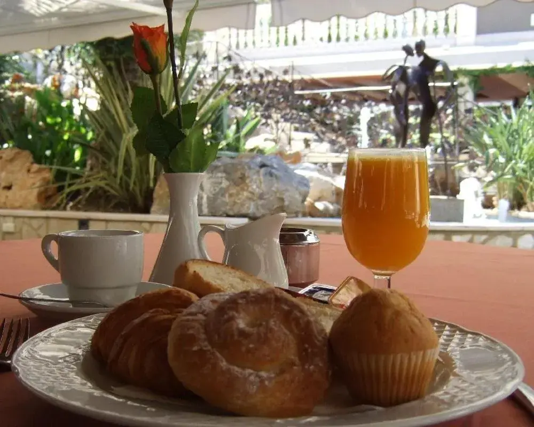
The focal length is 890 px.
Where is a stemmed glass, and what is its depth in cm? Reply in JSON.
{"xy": [386, 209], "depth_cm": 84.9}
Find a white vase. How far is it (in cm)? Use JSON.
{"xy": [179, 227], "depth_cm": 85.7}
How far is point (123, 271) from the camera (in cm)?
77.9
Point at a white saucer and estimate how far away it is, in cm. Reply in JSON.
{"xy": [68, 307], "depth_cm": 72.8}
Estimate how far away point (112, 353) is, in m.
0.588
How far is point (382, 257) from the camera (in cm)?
84.8
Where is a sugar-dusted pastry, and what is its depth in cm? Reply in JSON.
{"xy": [251, 353], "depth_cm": 54.4}
